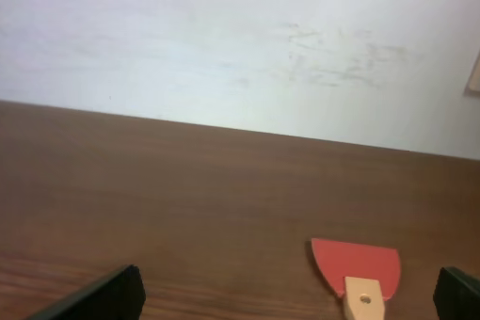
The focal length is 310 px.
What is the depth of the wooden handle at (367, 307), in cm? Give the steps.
Real size ~ 3.6 cm
Opposite edges: (344, 307), (384, 307)
Size in pixels = 384 - 344 = 40 px
Depth = focal length * real size / size in pixels = 310 * 3.6 / 40 = 27.9 cm
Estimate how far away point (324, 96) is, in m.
0.592
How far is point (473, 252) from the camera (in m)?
0.385
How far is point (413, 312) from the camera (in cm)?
29.6
